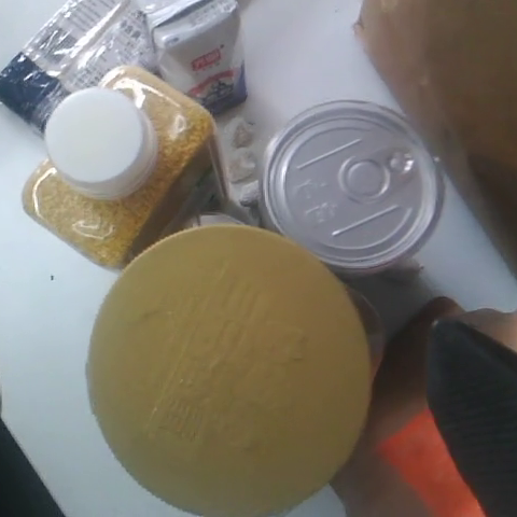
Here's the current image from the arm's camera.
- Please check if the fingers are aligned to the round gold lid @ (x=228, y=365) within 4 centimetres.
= Yes
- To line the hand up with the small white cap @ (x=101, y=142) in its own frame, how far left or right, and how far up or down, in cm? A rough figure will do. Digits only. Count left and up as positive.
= 4, 4
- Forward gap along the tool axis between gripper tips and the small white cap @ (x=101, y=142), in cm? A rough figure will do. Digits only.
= 9
